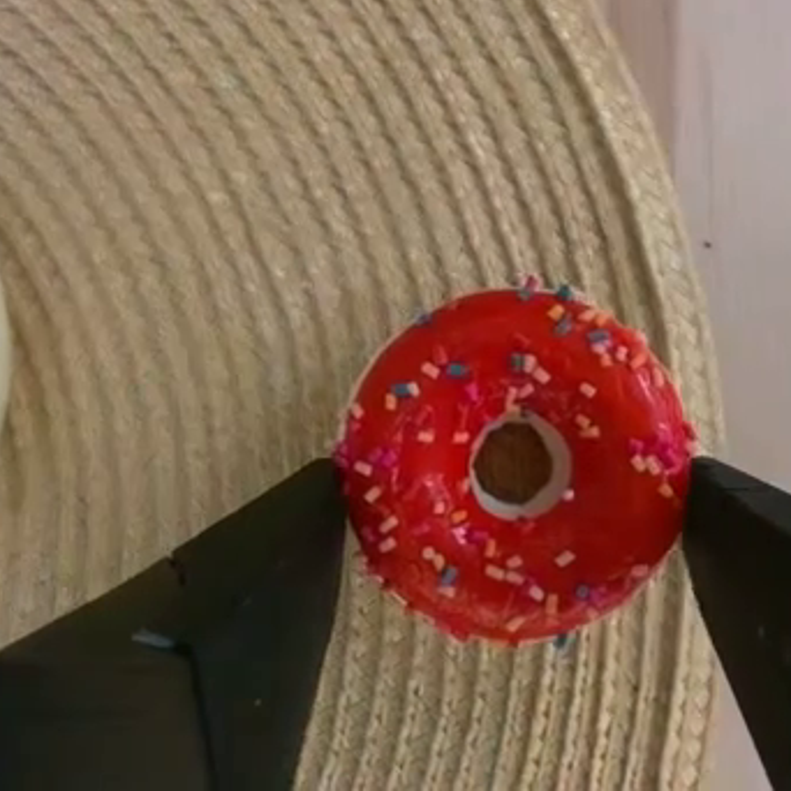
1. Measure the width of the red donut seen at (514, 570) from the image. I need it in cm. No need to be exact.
5
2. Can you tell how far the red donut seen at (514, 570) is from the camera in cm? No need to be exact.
10
